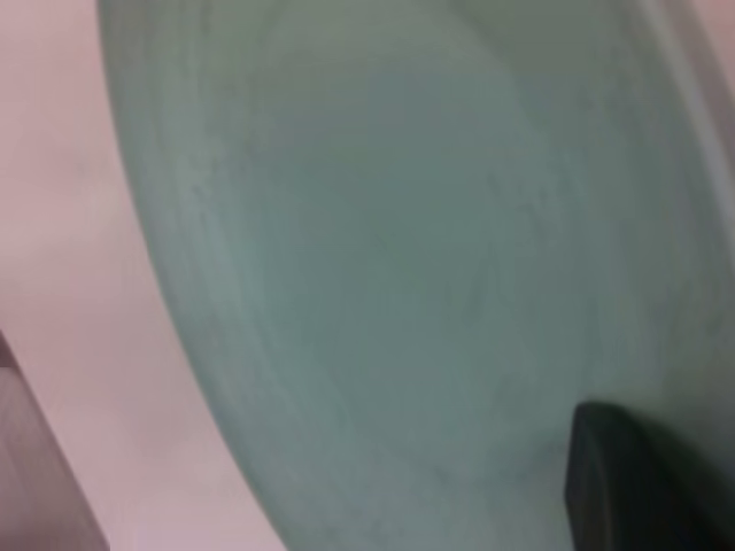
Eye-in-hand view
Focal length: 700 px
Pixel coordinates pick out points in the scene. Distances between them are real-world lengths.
A straight line from the spot at pixel 117,417 to the spot at pixel 87,126 would be 16.4 cm long.
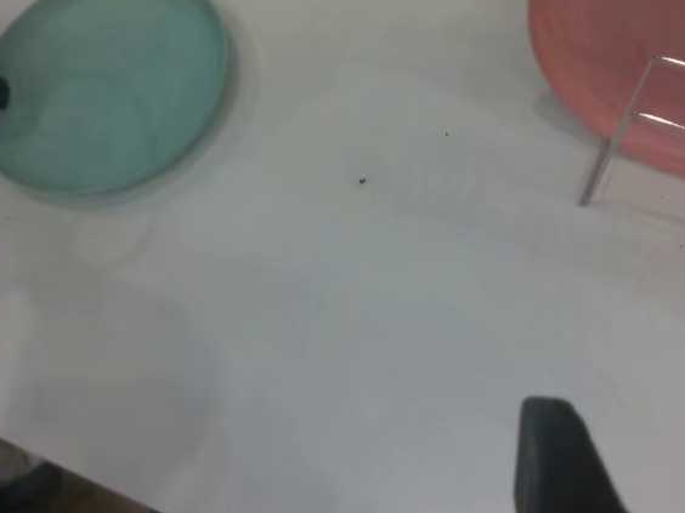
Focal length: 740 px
A straight line from the green plate at 105,80 to the spot at pixel 168,241 would be 16.5 cm long.
